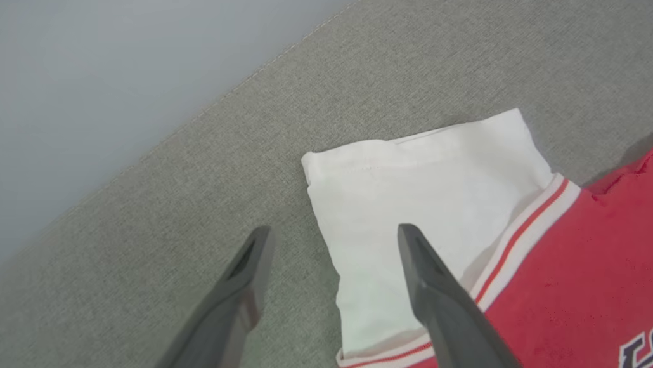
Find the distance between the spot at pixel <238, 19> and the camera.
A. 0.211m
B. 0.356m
B. 0.356m
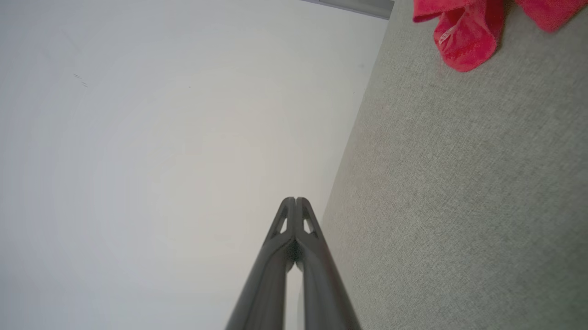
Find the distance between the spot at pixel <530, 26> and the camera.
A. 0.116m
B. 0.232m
A. 0.116m
